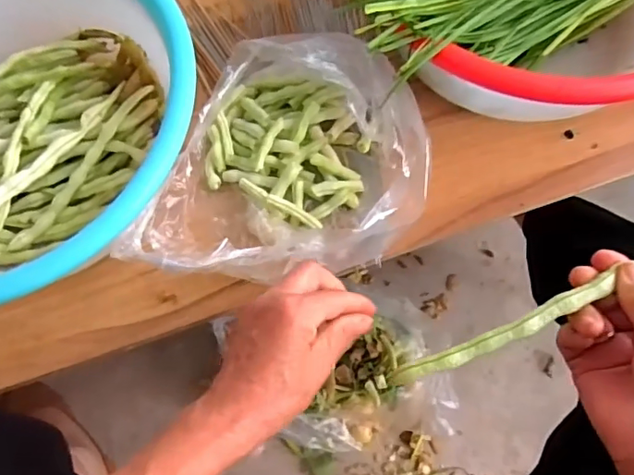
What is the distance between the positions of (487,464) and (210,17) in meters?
0.677

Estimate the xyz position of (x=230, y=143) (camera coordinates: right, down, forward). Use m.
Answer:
(-0.087, -0.093, 0.520)

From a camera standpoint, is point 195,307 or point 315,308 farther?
point 195,307

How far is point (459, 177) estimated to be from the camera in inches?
20.32

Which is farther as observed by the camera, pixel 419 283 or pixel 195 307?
pixel 419 283

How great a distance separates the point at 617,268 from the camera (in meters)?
0.336

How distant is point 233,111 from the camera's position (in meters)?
0.534

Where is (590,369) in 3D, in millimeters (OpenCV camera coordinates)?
(178, 87, 345)

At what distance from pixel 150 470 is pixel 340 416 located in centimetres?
42.6

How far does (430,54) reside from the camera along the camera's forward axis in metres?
0.433

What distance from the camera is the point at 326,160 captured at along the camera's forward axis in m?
0.504

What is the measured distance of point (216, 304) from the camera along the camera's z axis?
487 mm

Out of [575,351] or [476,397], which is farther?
[476,397]

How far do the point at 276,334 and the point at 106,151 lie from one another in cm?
29.4

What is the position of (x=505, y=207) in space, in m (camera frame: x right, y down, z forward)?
(0.182, -0.028, 0.515)

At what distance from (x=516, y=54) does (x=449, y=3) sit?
0.096 m

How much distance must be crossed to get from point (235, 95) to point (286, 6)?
0.144 metres

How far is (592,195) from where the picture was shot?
2.860ft

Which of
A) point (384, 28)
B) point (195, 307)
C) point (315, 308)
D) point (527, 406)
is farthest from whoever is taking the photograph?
point (527, 406)

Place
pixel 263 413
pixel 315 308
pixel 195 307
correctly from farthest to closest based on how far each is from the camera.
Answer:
pixel 195 307 → pixel 315 308 → pixel 263 413

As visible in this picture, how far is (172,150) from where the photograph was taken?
1.389 feet

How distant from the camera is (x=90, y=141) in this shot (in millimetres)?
497

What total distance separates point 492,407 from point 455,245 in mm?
243
